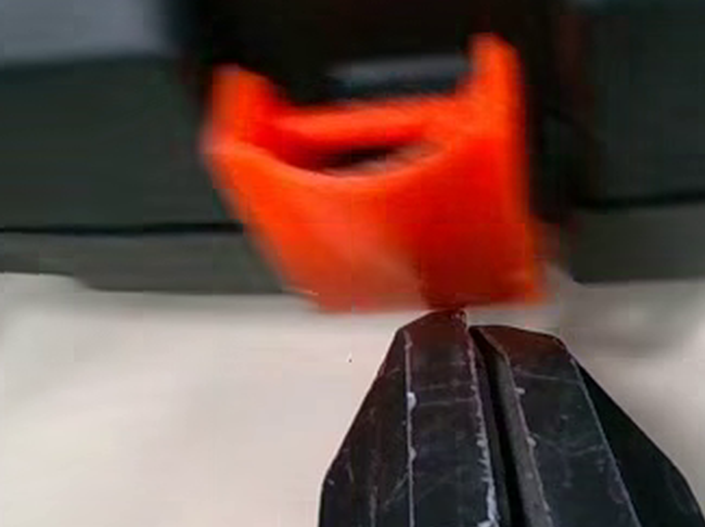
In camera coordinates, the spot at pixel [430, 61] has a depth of 8.3 cm.
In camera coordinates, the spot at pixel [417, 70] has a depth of 8.4 cm.
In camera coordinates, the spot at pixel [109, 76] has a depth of 8.1 cm.
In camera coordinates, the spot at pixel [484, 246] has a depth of 9.0 cm.
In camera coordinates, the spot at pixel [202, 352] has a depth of 12.8 cm.
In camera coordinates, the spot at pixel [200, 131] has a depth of 8.5 cm.
